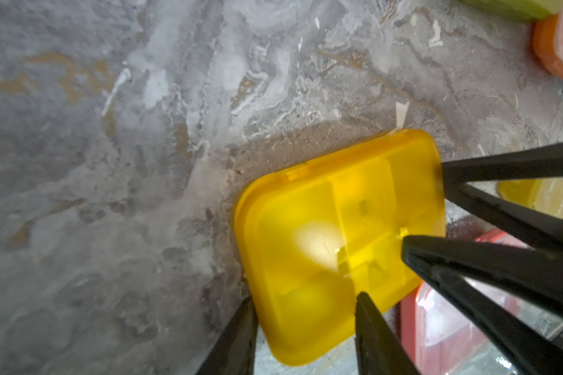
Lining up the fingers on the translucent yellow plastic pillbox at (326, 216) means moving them 0.8 cm to the right and 3.5 cm up.
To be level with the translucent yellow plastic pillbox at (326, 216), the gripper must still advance 0.7 cm.
